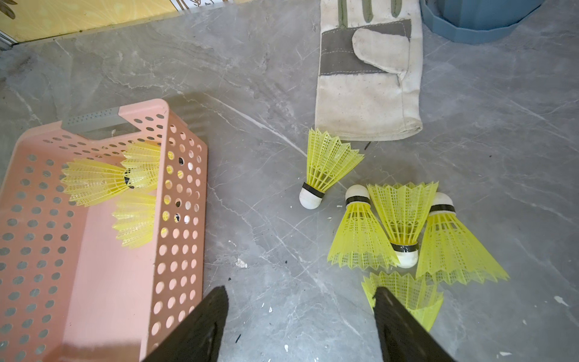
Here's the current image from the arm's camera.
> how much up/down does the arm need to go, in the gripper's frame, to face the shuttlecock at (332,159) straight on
up 14 mm
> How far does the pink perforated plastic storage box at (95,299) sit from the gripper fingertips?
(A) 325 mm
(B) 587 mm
A
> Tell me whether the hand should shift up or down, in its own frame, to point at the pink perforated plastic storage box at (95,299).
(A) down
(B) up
A
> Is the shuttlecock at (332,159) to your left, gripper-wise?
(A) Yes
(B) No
B
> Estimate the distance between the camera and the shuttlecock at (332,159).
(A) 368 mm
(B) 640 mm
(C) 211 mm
C
